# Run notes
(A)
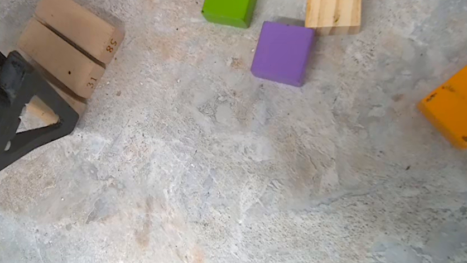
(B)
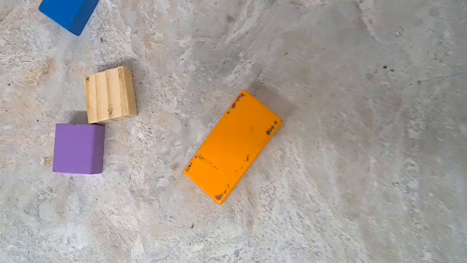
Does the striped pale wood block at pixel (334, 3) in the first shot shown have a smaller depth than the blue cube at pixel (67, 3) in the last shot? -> Yes
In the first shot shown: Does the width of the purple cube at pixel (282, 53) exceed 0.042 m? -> No
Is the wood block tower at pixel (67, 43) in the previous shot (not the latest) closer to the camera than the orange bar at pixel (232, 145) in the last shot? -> No
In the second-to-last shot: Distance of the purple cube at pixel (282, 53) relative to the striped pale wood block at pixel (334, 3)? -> 0.039 m
